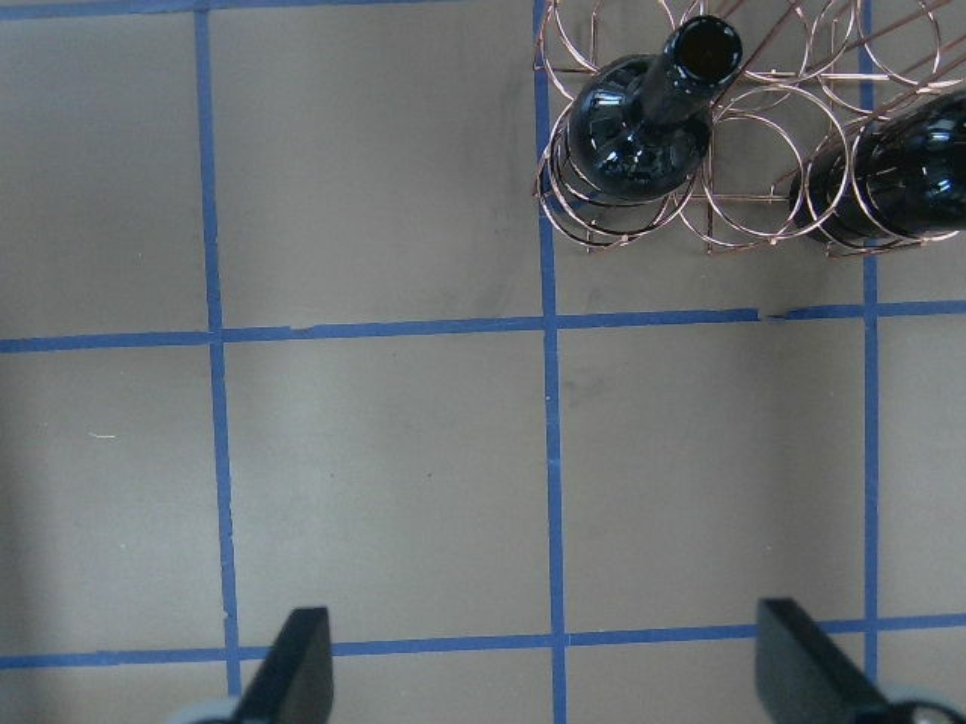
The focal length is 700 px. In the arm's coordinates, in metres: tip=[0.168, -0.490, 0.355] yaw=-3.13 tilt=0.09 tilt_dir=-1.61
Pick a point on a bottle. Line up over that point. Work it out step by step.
Bottle: pixel (639, 124)
Going straight down, the gripper lands at: (502, 441)
Error right in the picture: about 0.060 m
Error up in the picture: about 0.166 m
Picture right, in the arm's axes = (cos(yaw), sin(yaw)) = (cos(-3.13), sin(-3.13)) = (-1.000, -0.012)
Picture up, in the arm's axes = (-sin(yaw), cos(yaw)) = (0.012, -1.000)
Move = error right * picture right + error up * picture up = 0.060 * (-1.000, -0.012) + 0.166 * (0.012, -1.000) = (-0.058, -0.167) m
Goal = tip + move = (0.168, -0.490) + (-0.058, -0.167) = (0.110, -0.657) m
Distance to move = sqrt((-0.058)^2 + (-0.167)^2) = 0.177 m
Lined up already (within 0.02 m)? 0.177 >= 0.02, so no
